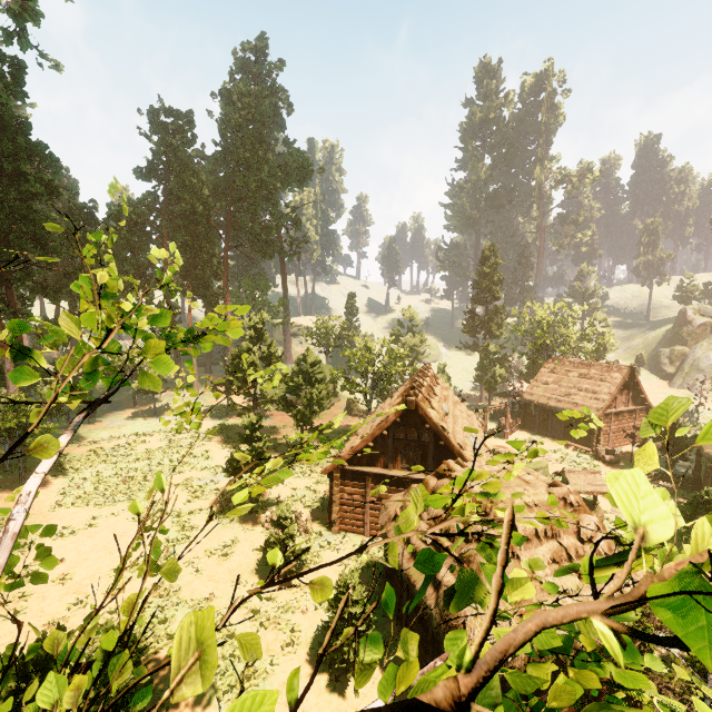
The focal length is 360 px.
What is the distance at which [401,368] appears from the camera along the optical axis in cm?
3145

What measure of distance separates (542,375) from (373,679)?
35072 millimetres

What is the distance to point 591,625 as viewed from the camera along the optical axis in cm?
305

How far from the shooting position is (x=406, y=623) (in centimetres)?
1330

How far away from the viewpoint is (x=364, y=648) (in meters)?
3.56

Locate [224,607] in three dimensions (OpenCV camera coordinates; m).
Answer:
(-5.40, 10.32, 14.59)

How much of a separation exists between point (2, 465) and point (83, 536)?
37.4 feet

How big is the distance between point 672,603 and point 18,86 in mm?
41283

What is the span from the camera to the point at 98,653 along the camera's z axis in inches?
193

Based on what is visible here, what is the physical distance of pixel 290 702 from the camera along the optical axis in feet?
3.68

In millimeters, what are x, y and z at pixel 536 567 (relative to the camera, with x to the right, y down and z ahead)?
(2230, 2614, 4391)

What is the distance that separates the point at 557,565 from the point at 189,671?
11941 mm

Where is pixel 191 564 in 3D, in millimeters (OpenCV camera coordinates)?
(-7894, 10034, 17125)

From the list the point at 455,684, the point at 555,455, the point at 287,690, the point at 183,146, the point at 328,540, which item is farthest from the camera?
the point at 183,146

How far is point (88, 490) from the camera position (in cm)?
2339

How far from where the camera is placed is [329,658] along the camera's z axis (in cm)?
1251

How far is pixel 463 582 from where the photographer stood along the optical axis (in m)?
3.54

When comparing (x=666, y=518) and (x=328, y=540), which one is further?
(x=328, y=540)

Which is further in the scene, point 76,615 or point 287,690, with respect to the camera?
point 76,615

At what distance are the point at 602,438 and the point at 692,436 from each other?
654 centimetres

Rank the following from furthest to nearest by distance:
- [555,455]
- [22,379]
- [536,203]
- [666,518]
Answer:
1. [536,203]
2. [555,455]
3. [22,379]
4. [666,518]

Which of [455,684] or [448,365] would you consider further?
[448,365]

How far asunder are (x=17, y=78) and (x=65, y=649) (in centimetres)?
3997
